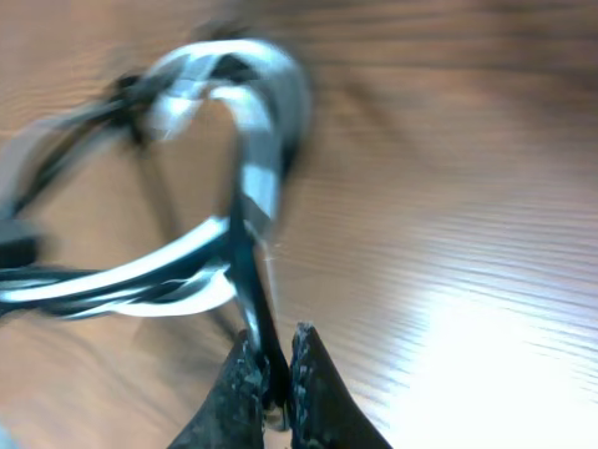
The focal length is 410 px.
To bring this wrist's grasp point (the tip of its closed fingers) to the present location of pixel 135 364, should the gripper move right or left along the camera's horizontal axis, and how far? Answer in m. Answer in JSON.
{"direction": "left", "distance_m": 0.149}

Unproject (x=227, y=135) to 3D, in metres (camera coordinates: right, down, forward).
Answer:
(-0.054, -0.066, 0.298)

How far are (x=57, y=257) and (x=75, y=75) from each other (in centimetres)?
20.9

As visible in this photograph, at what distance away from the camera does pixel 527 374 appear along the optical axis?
196 millimetres

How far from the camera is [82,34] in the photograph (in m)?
0.41

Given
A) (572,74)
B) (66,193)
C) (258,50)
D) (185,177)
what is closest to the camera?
(572,74)

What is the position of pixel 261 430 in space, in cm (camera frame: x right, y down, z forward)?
(-0.5, 2.9, 5.6)

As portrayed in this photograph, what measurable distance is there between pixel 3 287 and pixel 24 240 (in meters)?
0.01

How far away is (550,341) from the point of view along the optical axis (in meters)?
0.19

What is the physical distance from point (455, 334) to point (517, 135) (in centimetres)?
10.2

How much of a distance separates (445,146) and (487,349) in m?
0.10

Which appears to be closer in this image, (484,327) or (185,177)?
(484,327)

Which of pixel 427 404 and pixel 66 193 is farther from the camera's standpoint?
pixel 66 193

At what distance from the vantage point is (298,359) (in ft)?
0.25

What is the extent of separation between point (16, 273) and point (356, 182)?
0.587 feet

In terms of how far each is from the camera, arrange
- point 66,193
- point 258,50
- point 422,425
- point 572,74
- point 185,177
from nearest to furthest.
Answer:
point 572,74 → point 422,425 → point 258,50 → point 185,177 → point 66,193

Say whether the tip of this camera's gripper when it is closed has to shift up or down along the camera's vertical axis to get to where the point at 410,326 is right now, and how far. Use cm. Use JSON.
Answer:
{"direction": "down", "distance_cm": 2.1}

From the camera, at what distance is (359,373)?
244 mm

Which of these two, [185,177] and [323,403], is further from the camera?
[185,177]

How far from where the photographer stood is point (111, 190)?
386 mm

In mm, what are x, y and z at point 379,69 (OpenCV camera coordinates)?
(45, -87, 231)

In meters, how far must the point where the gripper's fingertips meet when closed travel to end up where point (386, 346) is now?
0.15

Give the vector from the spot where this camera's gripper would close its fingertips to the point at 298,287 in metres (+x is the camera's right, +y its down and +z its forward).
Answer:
(0.007, 0.007, 0.172)

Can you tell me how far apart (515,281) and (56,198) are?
0.47 metres

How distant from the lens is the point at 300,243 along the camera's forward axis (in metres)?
0.26

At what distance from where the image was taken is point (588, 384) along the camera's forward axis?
0.18 m

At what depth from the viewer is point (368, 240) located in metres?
0.24
